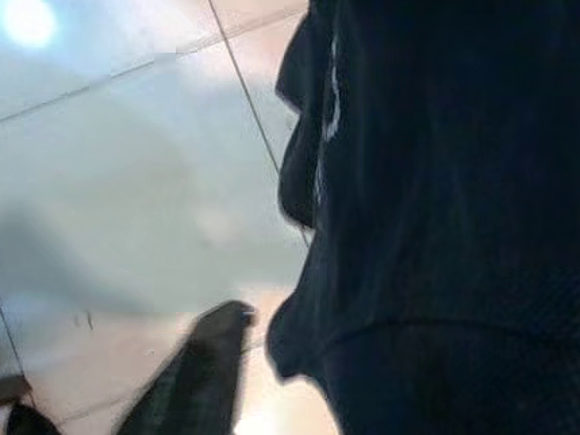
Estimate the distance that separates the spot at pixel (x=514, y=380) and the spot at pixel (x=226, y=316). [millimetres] 61 mm.
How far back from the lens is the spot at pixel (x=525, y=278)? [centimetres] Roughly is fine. 6 cm.
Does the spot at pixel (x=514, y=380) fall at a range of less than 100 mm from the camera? Yes.
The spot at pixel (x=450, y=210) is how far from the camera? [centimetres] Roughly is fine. 8 cm.
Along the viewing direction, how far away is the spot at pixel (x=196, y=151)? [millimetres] 916 mm.
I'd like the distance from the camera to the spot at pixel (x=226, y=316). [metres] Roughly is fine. 0.11 m.
